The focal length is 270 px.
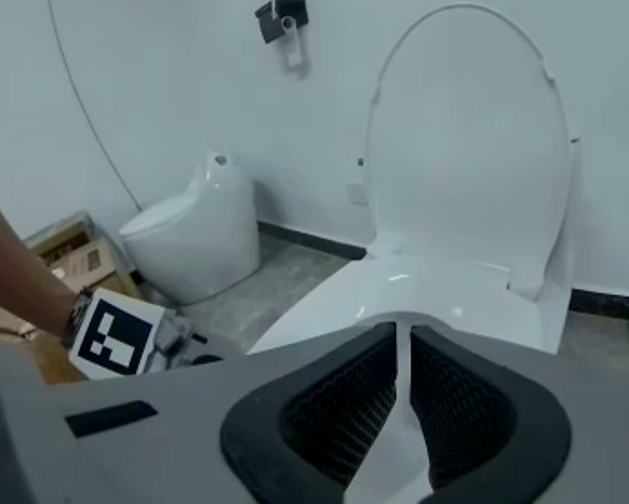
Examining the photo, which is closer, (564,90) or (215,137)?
(564,90)

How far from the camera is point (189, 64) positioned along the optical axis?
1480 millimetres

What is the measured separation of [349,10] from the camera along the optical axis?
2.060ft

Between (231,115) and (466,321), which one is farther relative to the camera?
(231,115)

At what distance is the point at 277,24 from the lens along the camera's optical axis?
750 millimetres

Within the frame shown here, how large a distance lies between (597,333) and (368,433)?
862 mm

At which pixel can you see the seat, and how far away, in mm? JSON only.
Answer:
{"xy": [368, 306], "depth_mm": 428}

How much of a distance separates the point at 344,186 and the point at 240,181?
51.0 centimetres

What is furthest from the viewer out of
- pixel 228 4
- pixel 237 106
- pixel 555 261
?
pixel 237 106

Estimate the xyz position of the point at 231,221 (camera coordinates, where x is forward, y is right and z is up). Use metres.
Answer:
(1.270, -0.370, 0.129)

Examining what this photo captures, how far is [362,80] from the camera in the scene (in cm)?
73.6

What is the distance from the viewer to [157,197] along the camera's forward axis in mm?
1590

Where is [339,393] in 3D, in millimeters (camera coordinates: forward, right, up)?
(85, 6, -44)

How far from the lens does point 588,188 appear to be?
16.45 inches

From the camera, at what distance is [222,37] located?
3.812 ft

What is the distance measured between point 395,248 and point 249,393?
451 millimetres

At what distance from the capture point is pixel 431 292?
0.387 meters

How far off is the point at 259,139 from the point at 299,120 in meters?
0.354
